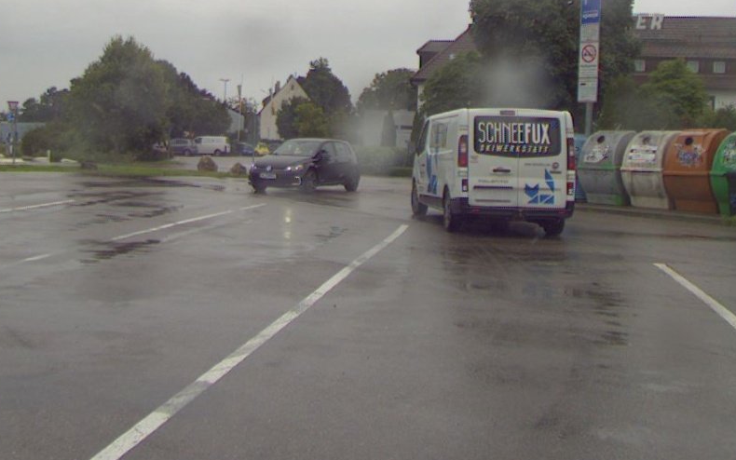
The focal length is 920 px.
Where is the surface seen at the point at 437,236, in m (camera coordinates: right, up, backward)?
(1.02, -0.06, -14.34)

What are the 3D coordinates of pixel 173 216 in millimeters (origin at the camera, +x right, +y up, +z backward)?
(-3170, 192, -14782)

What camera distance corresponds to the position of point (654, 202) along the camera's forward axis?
20861 mm

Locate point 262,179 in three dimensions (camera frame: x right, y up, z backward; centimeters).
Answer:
(-288, 132, -2470)

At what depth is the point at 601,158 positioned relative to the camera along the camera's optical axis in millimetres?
22043

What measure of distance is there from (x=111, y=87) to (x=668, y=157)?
76.8ft

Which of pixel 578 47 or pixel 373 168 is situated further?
pixel 373 168

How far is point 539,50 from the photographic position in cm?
2624

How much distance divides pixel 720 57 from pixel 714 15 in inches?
222

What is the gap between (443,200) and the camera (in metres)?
15.0

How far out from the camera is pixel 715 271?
11.1m

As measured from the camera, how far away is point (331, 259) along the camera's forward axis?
1037 cm

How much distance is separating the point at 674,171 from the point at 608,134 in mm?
1958

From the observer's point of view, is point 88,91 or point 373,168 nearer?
point 88,91

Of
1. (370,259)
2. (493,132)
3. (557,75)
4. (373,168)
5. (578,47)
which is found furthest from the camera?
(373,168)

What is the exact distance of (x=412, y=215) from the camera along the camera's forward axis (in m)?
16.7

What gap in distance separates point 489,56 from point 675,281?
1830 centimetres

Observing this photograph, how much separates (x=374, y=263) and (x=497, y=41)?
1737 cm

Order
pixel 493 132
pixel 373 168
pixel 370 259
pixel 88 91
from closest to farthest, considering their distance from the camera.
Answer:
pixel 370 259 < pixel 493 132 < pixel 88 91 < pixel 373 168

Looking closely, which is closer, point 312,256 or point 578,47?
point 312,256

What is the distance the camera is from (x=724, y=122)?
22.5 meters

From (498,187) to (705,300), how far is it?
19.0ft

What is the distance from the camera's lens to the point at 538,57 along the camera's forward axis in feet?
86.9
